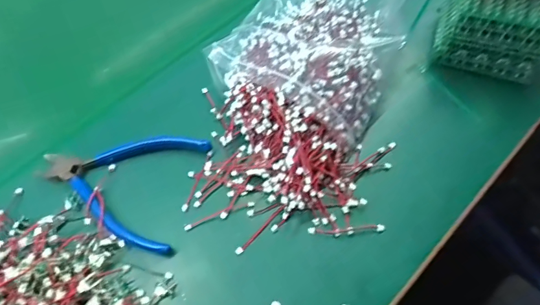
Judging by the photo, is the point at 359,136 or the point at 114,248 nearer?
the point at 114,248

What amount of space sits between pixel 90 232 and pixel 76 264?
0.087 ft

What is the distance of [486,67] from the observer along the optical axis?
1.168 ft

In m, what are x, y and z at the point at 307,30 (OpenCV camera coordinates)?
(0.033, -0.110, 0.346)

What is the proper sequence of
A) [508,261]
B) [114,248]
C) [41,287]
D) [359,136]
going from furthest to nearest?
[508,261]
[359,136]
[114,248]
[41,287]

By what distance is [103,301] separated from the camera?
272 millimetres

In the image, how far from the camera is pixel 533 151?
0.851m

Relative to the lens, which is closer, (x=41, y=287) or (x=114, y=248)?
(x=41, y=287)

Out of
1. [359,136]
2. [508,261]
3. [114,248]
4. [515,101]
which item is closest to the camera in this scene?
[114,248]

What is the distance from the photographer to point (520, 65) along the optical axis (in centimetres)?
34.4

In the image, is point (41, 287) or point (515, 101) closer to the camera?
point (41, 287)

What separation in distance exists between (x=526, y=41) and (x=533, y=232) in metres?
0.491

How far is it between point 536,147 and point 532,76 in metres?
0.619

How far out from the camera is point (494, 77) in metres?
0.360

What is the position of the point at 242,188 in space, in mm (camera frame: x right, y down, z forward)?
(-23, 29, 315)

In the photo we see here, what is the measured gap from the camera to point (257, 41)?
0.349m

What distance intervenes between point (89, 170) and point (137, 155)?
1.65 inches

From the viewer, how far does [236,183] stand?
1.047 ft

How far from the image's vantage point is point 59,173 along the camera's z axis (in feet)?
1.073

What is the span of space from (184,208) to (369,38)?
0.710 ft

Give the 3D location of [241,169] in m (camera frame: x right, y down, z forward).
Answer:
(-0.024, 0.014, 0.326)

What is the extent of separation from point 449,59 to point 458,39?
2.3cm

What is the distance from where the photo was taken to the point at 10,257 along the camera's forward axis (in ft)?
0.927
